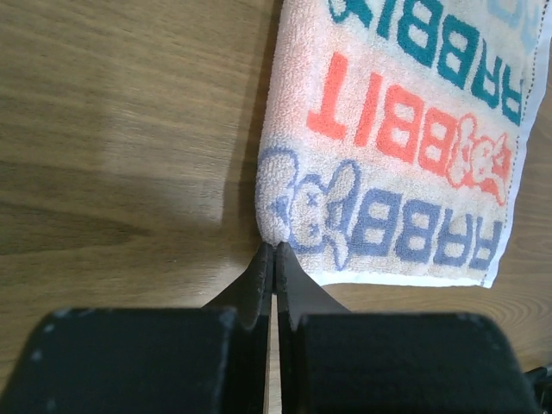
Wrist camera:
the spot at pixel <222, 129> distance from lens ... 15cm
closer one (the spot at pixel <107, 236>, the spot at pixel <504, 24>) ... The spot at pixel <107, 236>
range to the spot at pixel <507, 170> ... 27cm
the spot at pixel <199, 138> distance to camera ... 15cm
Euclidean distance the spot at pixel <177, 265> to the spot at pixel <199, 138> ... 6cm
